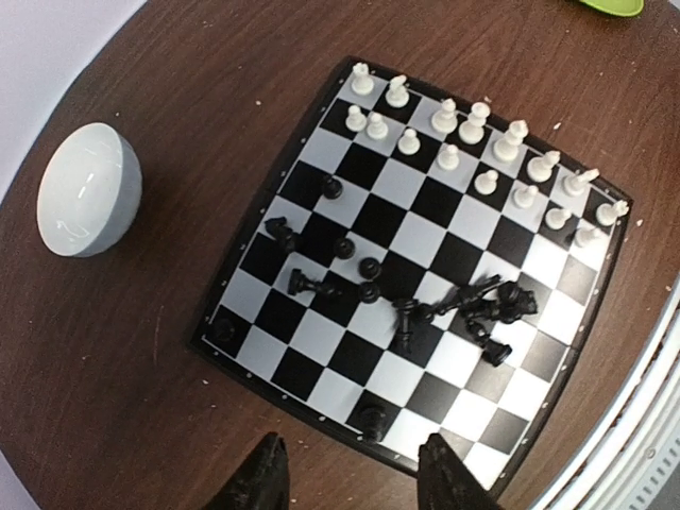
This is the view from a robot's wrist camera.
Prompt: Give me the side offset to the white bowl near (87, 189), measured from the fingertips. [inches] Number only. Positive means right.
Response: -10.3

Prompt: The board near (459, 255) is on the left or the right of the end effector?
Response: right

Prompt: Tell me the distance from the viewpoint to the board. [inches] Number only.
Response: 9.8

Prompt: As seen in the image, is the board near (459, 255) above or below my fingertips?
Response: above

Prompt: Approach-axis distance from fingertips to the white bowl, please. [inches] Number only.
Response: 8.7

